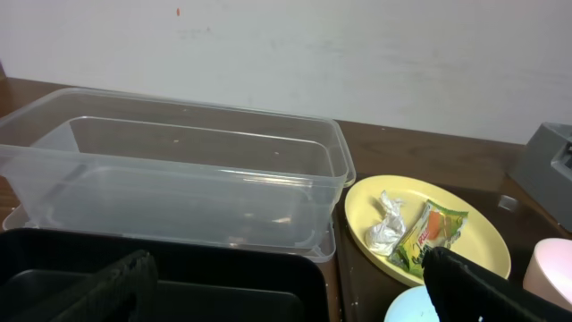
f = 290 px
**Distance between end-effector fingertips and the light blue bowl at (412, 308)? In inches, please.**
7.2 in.

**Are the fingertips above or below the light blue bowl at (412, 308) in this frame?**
Above.

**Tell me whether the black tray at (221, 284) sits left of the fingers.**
Yep.

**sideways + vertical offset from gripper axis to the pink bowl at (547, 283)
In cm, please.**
Right by 23.5 cm, down by 14.1 cm.

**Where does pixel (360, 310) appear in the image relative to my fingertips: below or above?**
Below.

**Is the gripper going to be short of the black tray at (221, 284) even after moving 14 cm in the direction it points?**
Nope.

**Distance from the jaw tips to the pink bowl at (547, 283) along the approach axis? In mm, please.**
115 mm.

